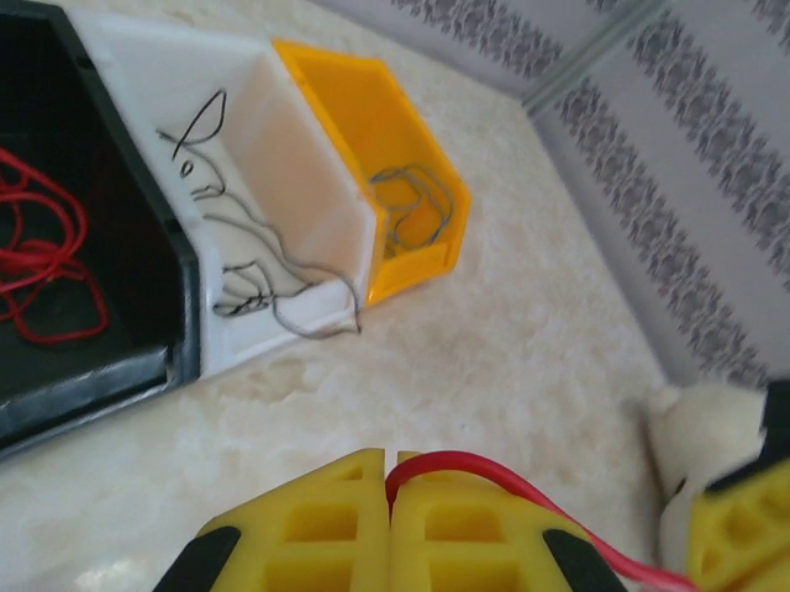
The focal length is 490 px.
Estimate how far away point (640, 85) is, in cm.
72.4
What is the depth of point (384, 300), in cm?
38.7
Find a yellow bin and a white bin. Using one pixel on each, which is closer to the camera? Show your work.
Yellow bin: pixel (358, 111), depth ≈ 40.0 cm
White bin: pixel (309, 160), depth ≈ 31.1 cm
Compare the depths: 31.1 < 40.0
Closer: white bin
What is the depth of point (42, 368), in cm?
21.9
